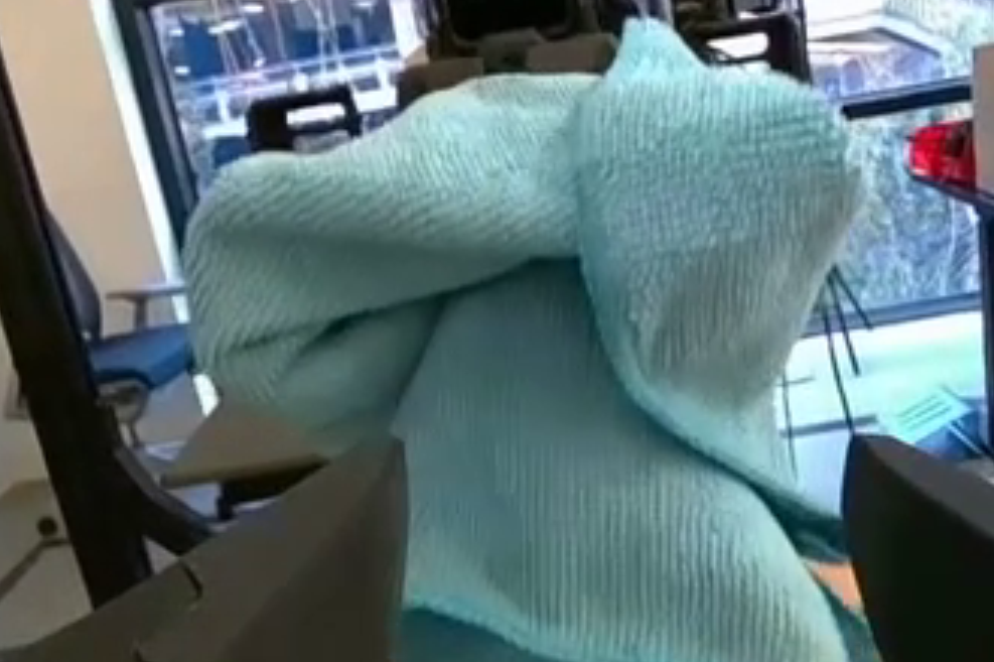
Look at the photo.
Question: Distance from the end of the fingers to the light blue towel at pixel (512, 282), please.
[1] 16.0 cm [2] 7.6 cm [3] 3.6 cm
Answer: [2] 7.6 cm

